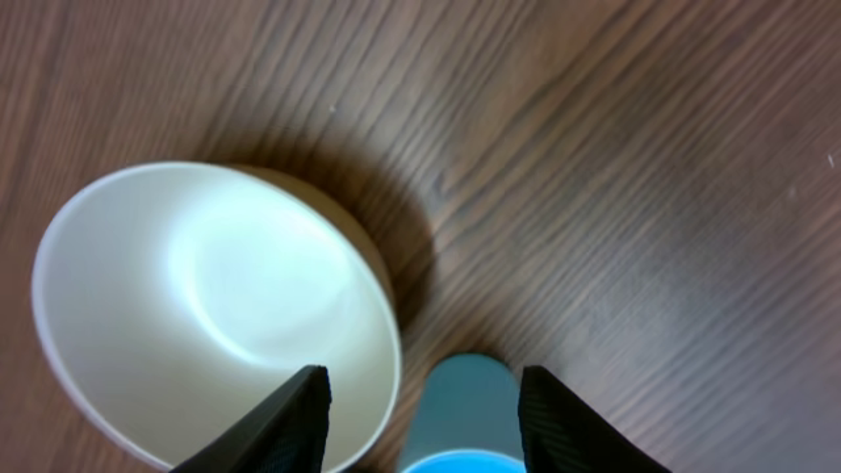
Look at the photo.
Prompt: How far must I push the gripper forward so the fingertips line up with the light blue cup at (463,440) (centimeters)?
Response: 5.3 centimeters

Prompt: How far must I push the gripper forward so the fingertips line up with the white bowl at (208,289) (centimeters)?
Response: 14.6 centimeters

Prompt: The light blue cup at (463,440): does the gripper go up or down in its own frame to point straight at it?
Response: down

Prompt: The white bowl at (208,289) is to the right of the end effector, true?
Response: no

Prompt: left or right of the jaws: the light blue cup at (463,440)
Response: right

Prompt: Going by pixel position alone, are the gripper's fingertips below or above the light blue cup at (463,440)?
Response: above

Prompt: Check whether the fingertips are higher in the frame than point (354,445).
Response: yes

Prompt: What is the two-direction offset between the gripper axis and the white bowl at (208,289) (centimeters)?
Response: 12.7 centimeters to the left / 6.5 centimeters down

